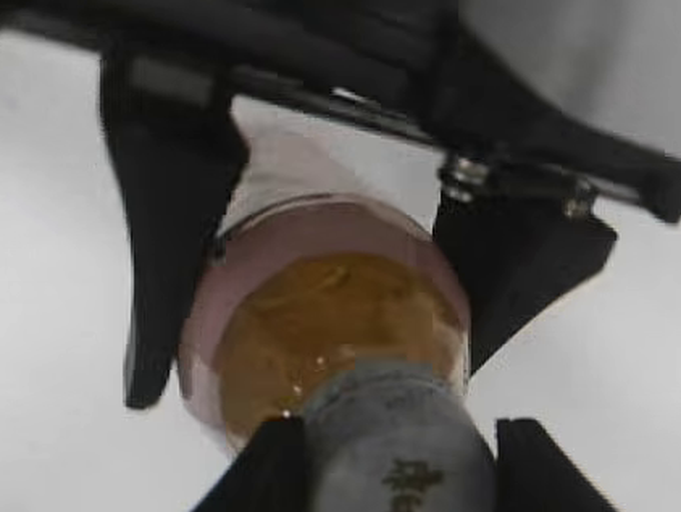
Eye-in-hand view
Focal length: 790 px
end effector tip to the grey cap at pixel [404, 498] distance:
0.5 in
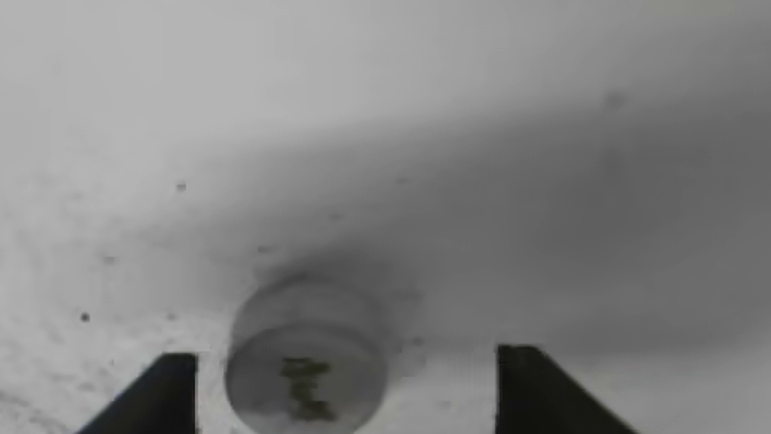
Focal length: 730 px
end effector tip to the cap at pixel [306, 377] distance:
0.4 in
